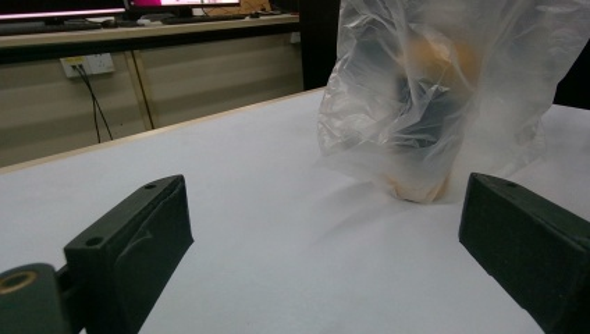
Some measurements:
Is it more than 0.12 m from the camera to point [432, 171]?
yes
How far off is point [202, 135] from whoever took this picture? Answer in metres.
about 0.438 m
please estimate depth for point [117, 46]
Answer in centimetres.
about 128.4 cm
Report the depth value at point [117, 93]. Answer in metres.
about 1.385 m
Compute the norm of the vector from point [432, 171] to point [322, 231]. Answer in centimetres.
about 10.9 cm
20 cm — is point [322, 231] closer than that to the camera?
no
